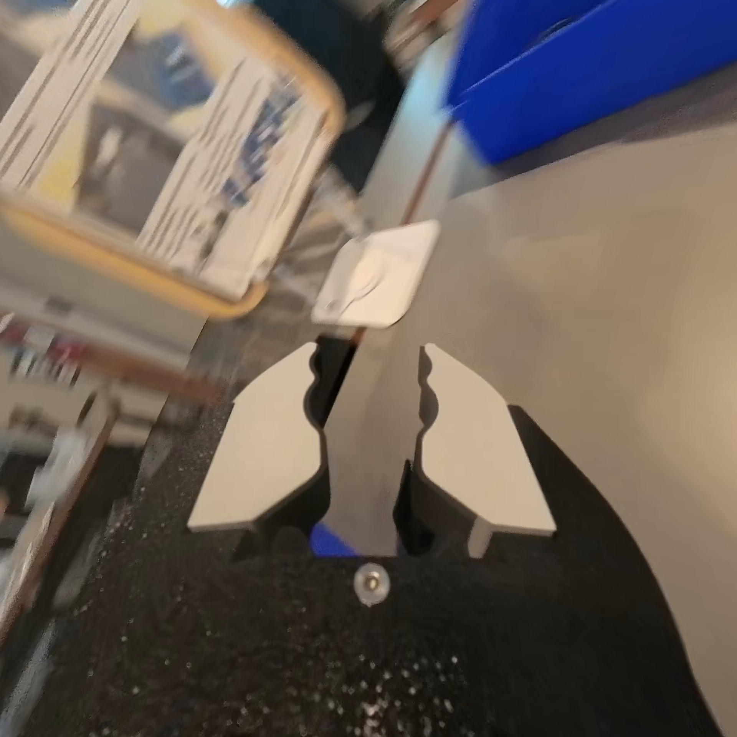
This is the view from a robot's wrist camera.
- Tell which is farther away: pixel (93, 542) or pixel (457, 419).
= pixel (93, 542)
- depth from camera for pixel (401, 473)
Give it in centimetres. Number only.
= 33
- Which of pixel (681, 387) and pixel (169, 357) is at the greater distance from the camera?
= pixel (169, 357)
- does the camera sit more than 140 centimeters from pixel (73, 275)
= yes
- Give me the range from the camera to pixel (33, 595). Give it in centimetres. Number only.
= 130
